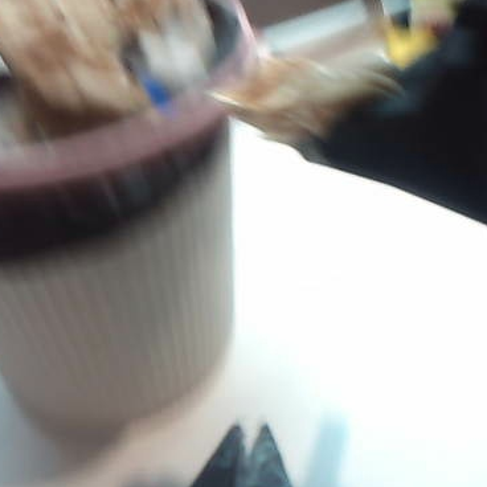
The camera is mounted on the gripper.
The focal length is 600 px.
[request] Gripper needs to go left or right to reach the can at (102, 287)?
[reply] I'm going with left.
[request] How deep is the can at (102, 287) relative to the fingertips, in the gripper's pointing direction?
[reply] The can at (102, 287) is 21.0 centimetres ahead.
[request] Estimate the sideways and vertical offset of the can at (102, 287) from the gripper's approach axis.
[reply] Move the gripper 11.0 centimetres left and 12.5 centimetres down.
